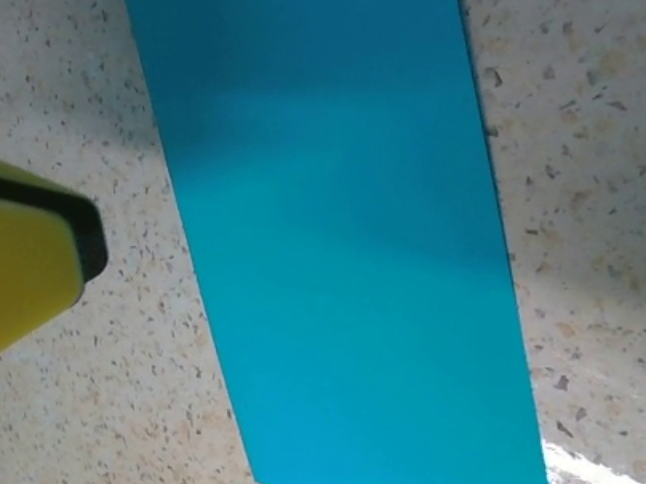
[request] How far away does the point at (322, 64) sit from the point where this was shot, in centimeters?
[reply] 15.2 centimeters
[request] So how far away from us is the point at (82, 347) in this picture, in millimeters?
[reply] 247 millimeters
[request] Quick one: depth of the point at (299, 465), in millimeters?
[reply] 176 millimeters
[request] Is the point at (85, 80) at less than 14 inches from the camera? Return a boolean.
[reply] true
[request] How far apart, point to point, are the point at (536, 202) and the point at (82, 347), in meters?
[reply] 0.190 meters
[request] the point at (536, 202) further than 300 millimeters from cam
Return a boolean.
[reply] false
